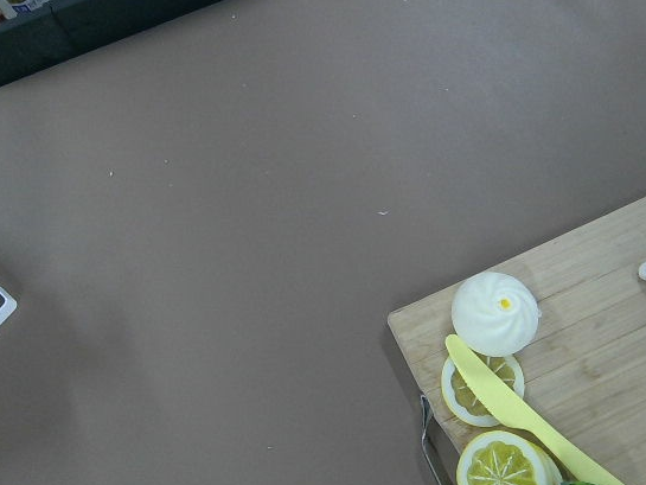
Of the spot at pixel [594, 413] and the spot at pixel [18, 276], the one in front from the camera's view is the spot at pixel [594, 413].
The distance from the spot at pixel [441, 467] to the spot at pixel [210, 416] is 170 mm.
The image puts the spot at pixel [210, 416] at a depth of 403 mm.
